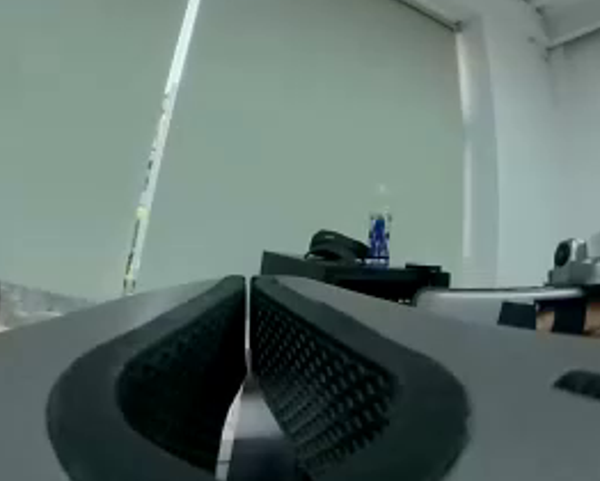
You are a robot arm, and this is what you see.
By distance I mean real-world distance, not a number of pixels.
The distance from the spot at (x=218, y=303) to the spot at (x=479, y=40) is two hundred fifty-four centimetres.
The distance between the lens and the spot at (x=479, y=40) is one hundred ninety-two centimetres.
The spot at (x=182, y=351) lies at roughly nine centimetres from the camera.
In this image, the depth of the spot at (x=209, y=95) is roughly one hundred twenty-three centimetres.
